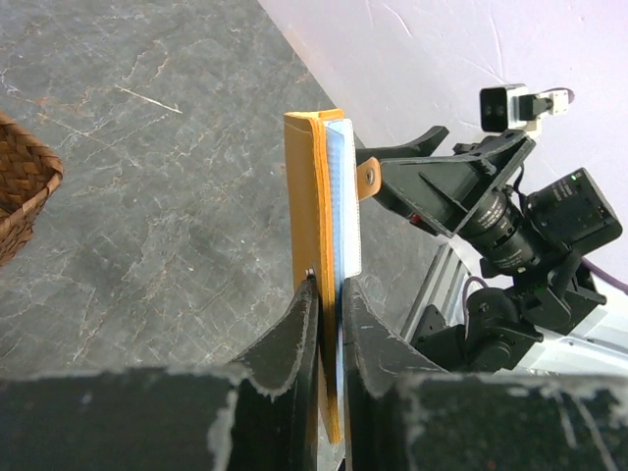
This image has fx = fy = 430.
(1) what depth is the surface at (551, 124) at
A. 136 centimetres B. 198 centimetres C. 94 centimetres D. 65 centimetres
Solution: D
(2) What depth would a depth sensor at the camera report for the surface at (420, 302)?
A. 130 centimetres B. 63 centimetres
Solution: B
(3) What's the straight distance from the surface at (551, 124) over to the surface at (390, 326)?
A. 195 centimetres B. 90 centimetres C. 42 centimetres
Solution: C
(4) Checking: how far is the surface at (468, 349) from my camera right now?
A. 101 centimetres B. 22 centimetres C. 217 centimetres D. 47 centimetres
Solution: D
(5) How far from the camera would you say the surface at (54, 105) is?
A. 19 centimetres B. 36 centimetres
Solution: B
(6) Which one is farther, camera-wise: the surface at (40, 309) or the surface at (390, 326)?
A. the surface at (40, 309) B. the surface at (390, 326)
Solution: B
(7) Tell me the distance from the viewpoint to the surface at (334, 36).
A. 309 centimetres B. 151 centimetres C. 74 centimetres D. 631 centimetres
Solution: C
